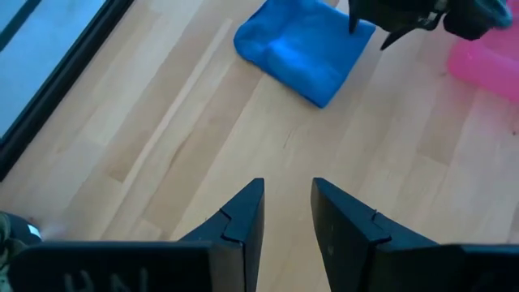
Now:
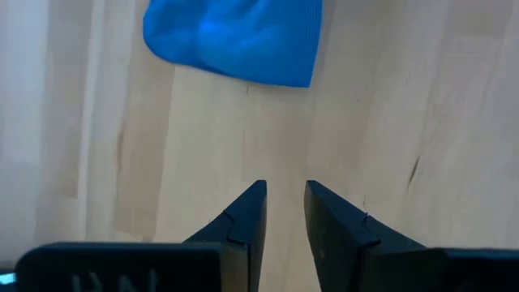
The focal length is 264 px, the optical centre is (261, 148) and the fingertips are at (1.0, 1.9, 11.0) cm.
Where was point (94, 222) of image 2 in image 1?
[126, 209]
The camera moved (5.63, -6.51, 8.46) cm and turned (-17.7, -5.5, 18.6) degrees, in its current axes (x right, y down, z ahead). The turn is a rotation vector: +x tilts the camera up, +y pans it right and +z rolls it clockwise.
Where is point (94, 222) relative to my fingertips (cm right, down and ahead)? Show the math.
Same point in image 1: (126, 209)
Lens distortion: small
With the camera's turn undone = (126, 209) rotated by (17.7, 5.5, -18.6) degrees = (173, 160)
Shift in x = 173 - 94 = 79 px
Pixels from centre = 173 - 261 = -88 px
Depth = (focal length × move right - pixels from centre × move ahead) / shift = (264 × 5.63 - (-88) × 8.46) / 79 = (1486.32 - (-744.48)) / 79 = 2230.8 / 79 = 28.2 cm
Right of the camera ≈ -18.1 cm
Down from the camera ≈ 8.0 cm
Offset = (right, down, depth) - fingertips = (-18.1, 8.0, 28.2) - (1.0, 1.9, 11.0) = (-19.1, 6.1, 17.2) cm
Would the fingertips close on that exact spot? no
